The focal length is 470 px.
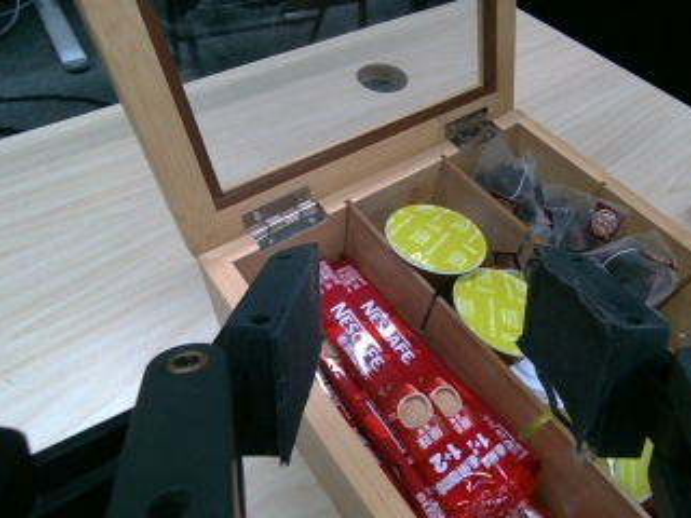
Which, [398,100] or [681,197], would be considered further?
[681,197]

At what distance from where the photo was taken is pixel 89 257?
1.022 ft

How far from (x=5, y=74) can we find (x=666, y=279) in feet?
5.83

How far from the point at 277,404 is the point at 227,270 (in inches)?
5.92

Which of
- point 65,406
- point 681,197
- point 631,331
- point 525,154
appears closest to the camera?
point 631,331

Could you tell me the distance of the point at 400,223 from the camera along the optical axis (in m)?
0.24

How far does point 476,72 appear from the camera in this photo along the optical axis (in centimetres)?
29.0

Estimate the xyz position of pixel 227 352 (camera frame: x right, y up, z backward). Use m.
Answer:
(-0.018, -0.015, -0.075)

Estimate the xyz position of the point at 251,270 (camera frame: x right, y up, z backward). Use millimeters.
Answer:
(-45, -6, -234)

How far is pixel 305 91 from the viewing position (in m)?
0.24

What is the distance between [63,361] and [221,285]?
121mm

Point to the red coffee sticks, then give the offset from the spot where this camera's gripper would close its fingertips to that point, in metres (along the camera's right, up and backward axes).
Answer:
(415, 404), offset (0.011, -0.056, -0.088)

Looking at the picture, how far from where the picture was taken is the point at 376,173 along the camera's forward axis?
10.36 inches

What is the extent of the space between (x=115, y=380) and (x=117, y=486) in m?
0.24

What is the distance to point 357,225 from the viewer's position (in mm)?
248

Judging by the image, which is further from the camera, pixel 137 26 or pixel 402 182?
pixel 402 182

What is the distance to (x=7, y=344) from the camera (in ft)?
0.90

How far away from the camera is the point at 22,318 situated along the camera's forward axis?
285 mm
